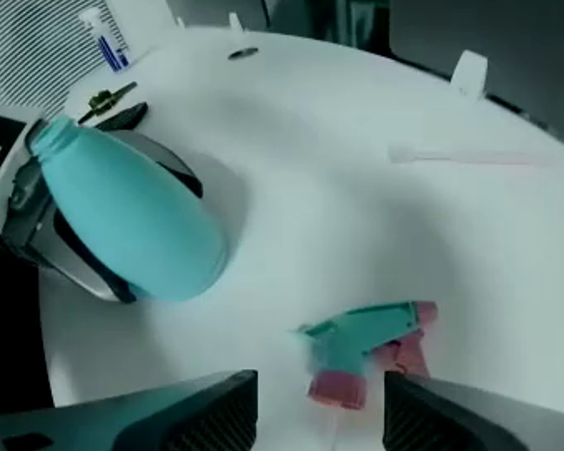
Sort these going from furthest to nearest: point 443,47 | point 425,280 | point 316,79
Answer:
point 316,79
point 443,47
point 425,280

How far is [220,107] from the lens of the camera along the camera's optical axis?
0.36 meters

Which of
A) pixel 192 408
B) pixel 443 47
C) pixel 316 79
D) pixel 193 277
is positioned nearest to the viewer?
pixel 192 408

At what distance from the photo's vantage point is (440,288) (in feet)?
0.47

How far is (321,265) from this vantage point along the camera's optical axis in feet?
0.58

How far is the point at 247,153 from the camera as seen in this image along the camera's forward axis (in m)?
0.28

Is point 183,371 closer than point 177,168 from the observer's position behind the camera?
Yes

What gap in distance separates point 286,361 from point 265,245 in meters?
0.09

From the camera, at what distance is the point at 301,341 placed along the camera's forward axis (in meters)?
0.15

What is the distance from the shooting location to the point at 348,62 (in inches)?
14.24

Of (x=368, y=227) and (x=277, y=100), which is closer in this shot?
(x=368, y=227)

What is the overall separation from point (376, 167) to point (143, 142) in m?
0.21

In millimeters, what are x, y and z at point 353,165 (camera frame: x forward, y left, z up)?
(228, -66, 57)

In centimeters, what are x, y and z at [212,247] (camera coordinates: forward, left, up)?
(18.4, 5.1, -1.5)

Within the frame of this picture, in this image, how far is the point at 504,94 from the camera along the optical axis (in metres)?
0.21

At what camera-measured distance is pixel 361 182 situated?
0.21 meters

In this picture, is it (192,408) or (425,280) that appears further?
(425,280)

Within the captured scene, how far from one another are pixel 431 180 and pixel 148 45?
1.26 metres

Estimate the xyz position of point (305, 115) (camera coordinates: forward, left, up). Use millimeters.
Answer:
(294, -26, 133)

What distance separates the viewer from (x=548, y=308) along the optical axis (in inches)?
4.36

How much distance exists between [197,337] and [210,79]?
45.6 cm

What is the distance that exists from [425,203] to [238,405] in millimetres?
190

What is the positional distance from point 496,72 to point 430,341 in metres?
0.30
